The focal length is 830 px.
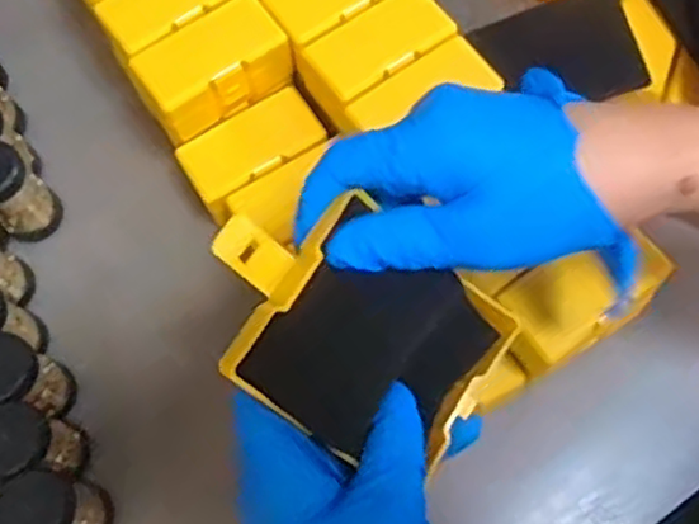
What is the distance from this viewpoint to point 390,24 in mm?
455

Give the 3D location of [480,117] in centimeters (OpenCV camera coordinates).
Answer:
(4.6, -5.1, 28.5)

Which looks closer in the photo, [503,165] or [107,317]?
[503,165]

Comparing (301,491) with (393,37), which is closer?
(301,491)

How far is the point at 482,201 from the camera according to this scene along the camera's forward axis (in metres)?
0.282

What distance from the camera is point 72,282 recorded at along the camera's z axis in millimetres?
498

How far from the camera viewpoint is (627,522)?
0.434 metres

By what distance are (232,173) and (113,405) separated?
144 millimetres

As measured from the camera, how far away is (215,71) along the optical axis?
1.484 feet

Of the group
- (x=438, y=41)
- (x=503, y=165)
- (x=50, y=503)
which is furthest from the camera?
(x=438, y=41)

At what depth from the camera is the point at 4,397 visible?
410 millimetres

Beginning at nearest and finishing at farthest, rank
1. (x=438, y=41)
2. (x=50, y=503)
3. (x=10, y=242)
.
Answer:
(x=50, y=503)
(x=438, y=41)
(x=10, y=242)

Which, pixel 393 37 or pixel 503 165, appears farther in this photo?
pixel 393 37

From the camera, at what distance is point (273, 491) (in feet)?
0.967

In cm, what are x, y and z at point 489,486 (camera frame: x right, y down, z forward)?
(7.2, 11.4, 42.7)

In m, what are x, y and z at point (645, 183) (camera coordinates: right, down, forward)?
(0.101, -0.027, 0.275)

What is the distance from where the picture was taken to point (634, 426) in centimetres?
44.4

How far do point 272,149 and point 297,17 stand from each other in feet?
0.249

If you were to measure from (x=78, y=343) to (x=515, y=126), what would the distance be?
0.305 metres

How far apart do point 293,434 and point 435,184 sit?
0.332 ft

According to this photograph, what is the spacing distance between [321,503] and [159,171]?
0.292 m

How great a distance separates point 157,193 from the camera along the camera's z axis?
51.9 centimetres

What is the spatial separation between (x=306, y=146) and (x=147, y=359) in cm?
15.1
